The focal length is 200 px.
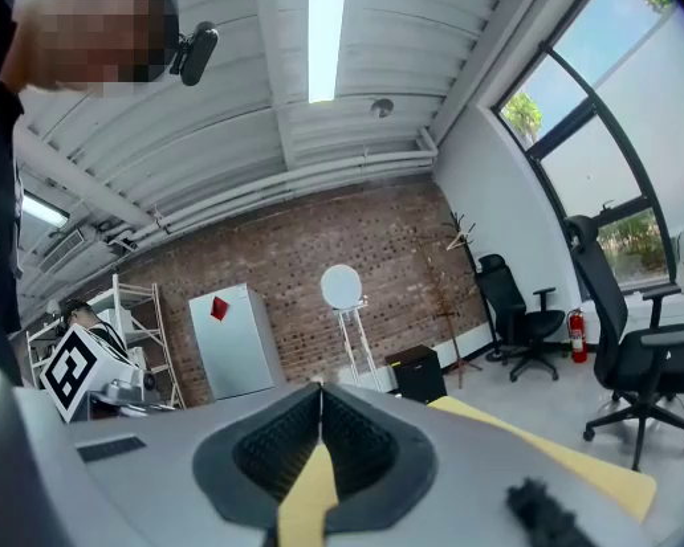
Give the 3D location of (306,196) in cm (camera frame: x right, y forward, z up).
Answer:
(-41.8, 232.7, 94.4)

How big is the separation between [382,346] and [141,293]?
9.107ft

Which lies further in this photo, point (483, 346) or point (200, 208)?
point (483, 346)

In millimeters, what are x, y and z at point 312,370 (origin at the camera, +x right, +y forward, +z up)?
(-302, 1928, -1014)

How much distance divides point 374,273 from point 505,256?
1.491m

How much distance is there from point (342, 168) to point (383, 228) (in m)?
0.832

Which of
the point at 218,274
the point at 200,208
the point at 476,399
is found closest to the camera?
the point at 476,399

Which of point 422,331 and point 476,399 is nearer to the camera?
point 476,399

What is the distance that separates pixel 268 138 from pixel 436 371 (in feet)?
9.037

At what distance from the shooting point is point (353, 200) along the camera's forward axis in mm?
2380

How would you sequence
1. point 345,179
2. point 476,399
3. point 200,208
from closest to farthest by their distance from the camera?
point 476,399, point 200,208, point 345,179

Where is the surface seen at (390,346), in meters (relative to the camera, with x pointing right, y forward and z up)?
(0.534, 2.068, -0.788)

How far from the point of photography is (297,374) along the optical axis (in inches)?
74.81

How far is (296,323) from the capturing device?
200.8cm

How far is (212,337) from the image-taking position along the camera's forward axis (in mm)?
1313

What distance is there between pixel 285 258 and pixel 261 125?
139.7 centimetres

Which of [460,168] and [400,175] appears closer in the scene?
[460,168]

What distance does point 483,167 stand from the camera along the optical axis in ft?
6.061

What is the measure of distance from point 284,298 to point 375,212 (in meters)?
1.479

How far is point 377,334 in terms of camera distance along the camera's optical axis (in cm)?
207.8

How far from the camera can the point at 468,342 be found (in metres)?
2.168

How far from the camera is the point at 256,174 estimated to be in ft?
7.018

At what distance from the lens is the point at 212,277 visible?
6.519 ft
